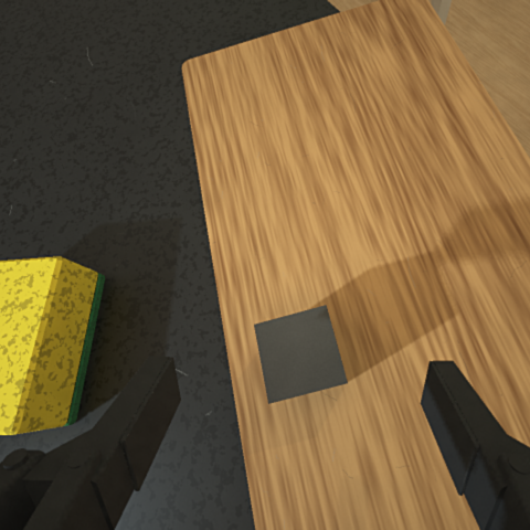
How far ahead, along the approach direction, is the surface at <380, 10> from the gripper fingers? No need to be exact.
259 millimetres from the fingertips.
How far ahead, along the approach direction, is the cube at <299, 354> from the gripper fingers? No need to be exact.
33 millimetres from the fingertips.
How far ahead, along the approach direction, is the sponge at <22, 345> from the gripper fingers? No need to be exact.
51 millimetres from the fingertips.
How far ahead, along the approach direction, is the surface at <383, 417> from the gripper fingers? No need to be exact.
36 millimetres from the fingertips.
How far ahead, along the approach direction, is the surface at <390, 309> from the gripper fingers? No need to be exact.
76 millimetres from the fingertips.
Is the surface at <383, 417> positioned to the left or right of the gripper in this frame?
Hmm, right.
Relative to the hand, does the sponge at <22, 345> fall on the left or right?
Should be left.
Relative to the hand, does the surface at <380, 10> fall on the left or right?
Should be right.
